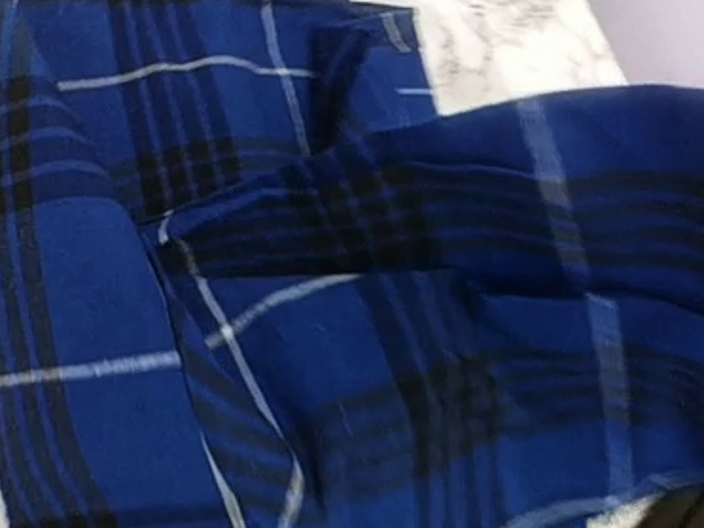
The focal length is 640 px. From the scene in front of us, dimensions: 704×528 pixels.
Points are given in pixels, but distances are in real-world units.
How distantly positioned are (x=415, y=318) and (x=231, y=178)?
3.64 inches

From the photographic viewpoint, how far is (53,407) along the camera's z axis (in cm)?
16.9

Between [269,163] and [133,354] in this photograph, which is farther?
[269,163]

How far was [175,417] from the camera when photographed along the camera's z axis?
0.594 feet

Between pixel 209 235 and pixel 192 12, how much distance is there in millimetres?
113

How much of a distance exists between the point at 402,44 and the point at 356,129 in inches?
3.41

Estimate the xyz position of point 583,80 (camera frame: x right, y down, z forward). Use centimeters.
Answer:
(17.7, -14.7, 46.3)

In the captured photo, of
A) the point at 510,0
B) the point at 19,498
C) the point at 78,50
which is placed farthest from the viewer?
the point at 510,0

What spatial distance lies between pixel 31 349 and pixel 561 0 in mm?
481

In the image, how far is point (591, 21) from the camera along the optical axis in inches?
20.02

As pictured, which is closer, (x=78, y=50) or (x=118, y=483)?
(x=118, y=483)

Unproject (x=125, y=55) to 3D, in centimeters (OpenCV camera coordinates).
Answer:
(-9.2, -8.3, 23.8)

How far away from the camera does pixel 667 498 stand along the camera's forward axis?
337mm

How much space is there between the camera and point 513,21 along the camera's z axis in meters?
0.434

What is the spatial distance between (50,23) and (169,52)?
0.168 ft

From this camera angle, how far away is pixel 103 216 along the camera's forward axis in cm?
18.5

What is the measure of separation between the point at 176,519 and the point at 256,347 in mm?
59

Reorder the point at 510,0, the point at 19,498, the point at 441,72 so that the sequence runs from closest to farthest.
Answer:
the point at 19,498, the point at 441,72, the point at 510,0

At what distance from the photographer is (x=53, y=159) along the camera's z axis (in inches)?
7.21

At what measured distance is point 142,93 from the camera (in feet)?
0.776

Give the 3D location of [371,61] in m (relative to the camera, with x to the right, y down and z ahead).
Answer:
(0.007, -0.087, 0.265)

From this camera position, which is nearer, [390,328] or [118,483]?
[118,483]

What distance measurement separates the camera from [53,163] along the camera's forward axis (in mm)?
183
